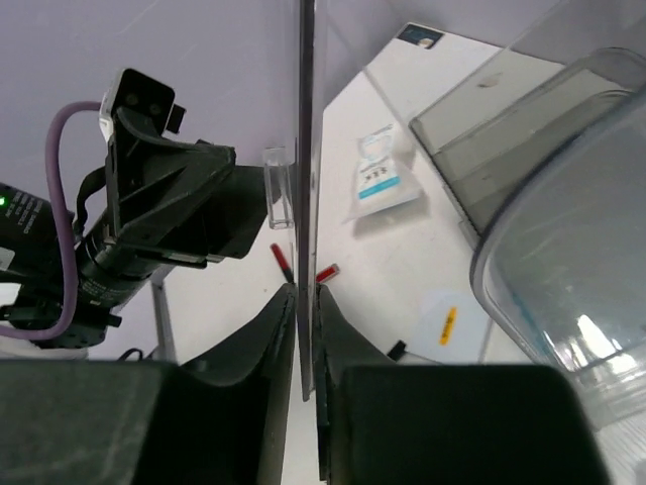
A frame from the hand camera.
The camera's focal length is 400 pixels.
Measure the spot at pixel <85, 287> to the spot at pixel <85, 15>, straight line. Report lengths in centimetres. About 48.0 cm
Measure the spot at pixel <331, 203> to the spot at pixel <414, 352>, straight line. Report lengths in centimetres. About 28.4 cm
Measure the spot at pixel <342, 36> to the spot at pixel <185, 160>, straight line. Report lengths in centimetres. About 63.0 cm
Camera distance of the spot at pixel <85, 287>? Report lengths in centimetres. About 29.8 cm
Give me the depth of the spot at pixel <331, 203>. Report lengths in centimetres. About 62.0 cm
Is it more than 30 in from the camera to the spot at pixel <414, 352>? Nope
